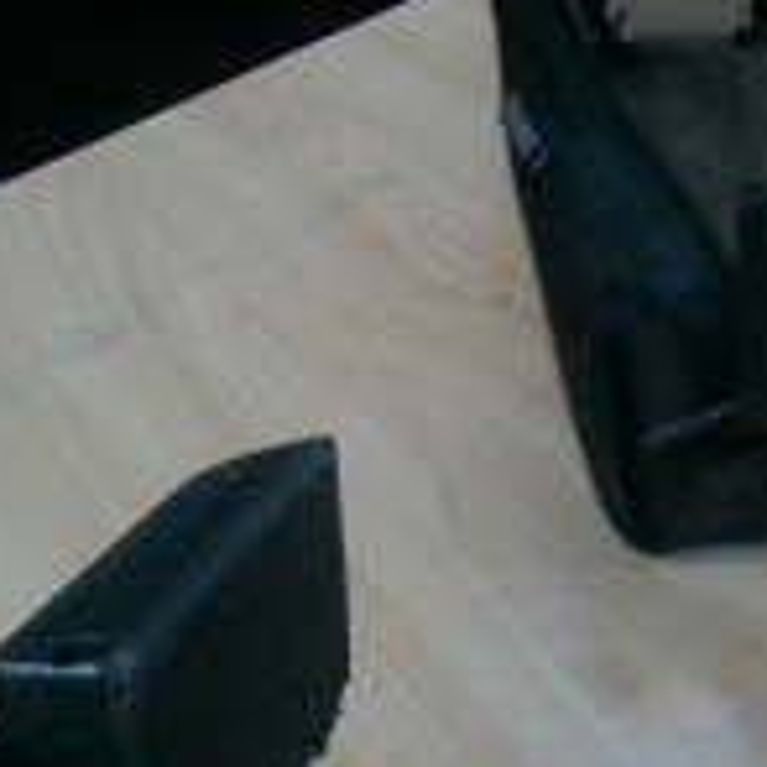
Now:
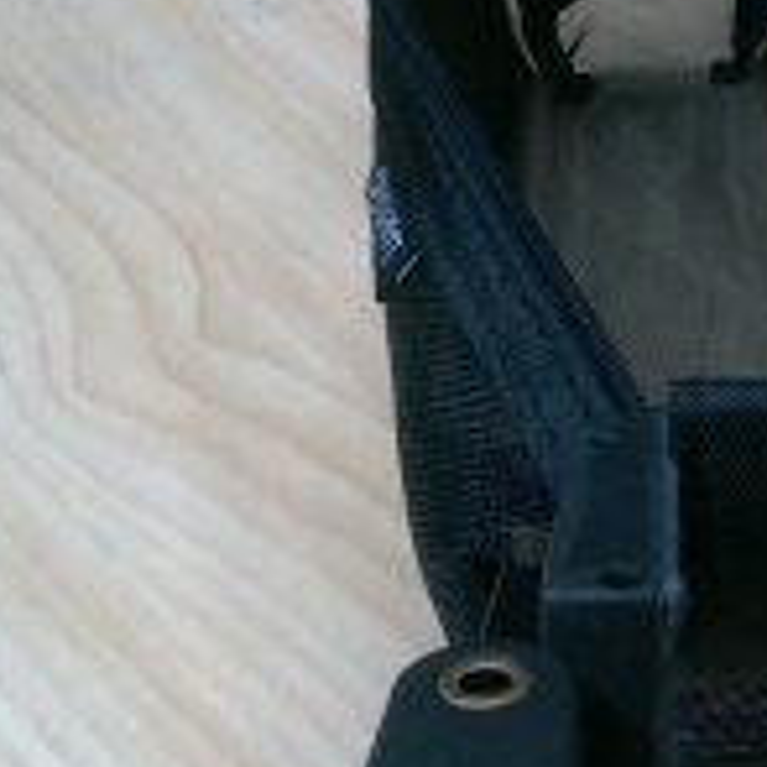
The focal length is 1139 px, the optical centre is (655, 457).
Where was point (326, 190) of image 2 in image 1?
hidden
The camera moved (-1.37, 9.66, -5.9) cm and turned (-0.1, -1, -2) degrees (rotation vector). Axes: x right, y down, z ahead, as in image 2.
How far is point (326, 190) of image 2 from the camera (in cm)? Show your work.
Match in image 1: hidden, so can't triangulate
Depth ~ 26.1 cm
